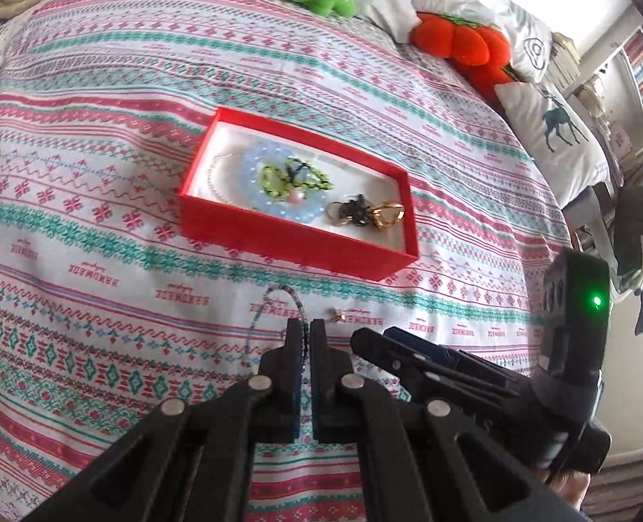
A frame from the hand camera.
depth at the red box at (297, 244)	0.199m
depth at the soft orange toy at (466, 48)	0.522m
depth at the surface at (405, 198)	0.241m
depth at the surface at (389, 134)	0.350m
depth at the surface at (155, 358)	0.152m
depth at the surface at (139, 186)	0.179m
